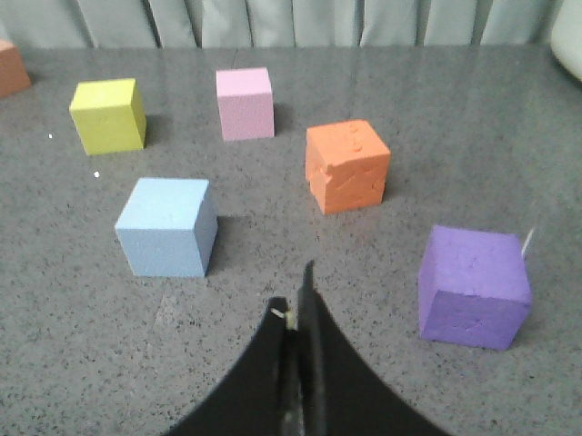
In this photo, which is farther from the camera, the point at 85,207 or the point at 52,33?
the point at 52,33

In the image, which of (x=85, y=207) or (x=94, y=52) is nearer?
(x=85, y=207)

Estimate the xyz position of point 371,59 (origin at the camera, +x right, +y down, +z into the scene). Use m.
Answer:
(0.124, -0.220, 0.669)

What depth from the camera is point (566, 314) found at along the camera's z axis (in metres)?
0.336

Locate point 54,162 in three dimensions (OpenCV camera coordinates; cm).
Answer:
(-25.6, -4.9, 49.3)

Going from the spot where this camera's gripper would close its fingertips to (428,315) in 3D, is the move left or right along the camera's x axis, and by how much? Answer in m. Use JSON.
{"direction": "right", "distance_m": 0.092}

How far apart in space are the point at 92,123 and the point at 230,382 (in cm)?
46.0

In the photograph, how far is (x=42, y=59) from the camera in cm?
69.6

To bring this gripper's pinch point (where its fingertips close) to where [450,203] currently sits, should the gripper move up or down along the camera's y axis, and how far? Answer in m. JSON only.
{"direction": "up", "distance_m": 0.035}

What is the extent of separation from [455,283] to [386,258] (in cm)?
9.6

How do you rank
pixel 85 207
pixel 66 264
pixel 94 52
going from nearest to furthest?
1. pixel 66 264
2. pixel 85 207
3. pixel 94 52

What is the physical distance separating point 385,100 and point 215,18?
30.3 centimetres

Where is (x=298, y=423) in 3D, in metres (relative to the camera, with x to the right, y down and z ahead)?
(0.002, 0.048, 0.101)

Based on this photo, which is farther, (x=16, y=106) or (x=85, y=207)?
(x=16, y=106)

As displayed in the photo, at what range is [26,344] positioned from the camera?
328 mm

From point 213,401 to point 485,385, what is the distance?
0.281 m

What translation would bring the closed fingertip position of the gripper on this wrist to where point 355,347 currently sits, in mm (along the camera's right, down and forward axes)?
(45, 68, 203)

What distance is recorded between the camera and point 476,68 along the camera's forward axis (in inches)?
25.08

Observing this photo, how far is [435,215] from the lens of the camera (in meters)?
0.416

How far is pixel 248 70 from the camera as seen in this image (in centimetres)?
52.2

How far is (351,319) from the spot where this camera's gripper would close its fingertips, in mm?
231

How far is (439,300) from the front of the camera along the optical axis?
29.0 cm

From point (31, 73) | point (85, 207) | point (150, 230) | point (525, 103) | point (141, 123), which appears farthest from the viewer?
point (31, 73)

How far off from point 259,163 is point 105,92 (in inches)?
7.20

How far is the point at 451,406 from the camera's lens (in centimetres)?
28.8

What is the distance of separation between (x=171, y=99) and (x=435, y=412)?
0.478m

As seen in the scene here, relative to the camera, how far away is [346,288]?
35.7 cm
